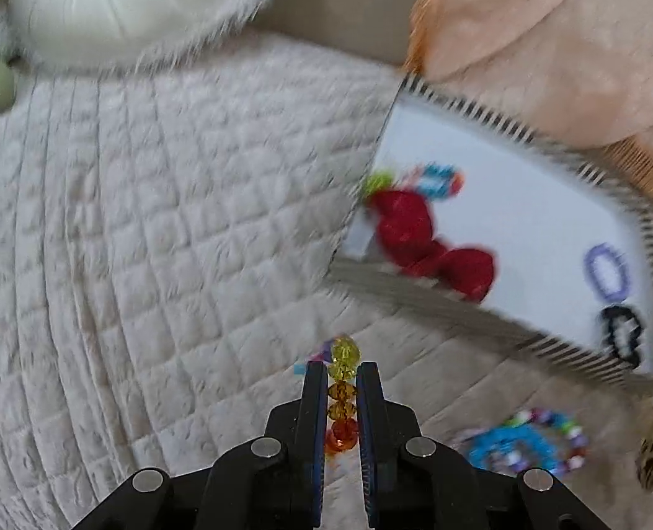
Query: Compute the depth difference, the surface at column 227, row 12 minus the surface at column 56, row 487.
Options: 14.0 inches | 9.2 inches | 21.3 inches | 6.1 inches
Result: 6.1 inches
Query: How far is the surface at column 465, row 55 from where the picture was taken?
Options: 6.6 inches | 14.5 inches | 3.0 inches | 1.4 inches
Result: 14.5 inches
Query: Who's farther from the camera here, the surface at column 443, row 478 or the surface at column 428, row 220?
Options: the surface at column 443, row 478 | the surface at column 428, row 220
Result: the surface at column 428, row 220
